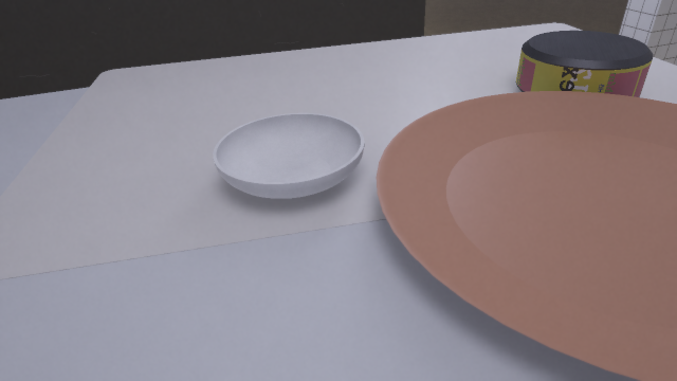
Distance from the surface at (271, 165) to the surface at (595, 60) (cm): 22.0
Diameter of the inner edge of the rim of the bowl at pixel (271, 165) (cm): 7.9
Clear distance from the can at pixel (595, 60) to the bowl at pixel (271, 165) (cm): 14.9
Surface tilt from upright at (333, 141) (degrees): 50
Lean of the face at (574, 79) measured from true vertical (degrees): 0
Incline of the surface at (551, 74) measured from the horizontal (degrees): 90
